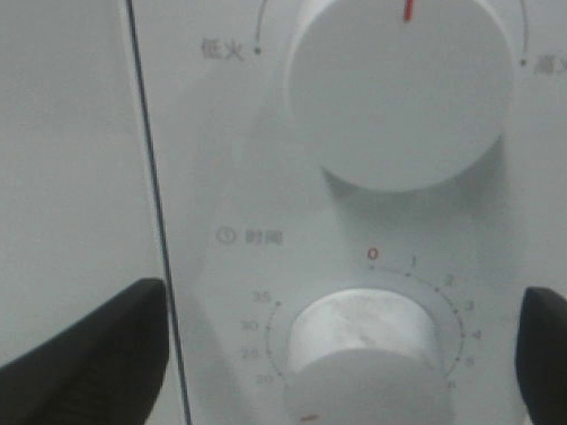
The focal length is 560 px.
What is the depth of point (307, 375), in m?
0.12
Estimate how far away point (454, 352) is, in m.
0.14
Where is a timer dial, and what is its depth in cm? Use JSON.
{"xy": [366, 359], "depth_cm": 12.0}
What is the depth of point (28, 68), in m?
0.10
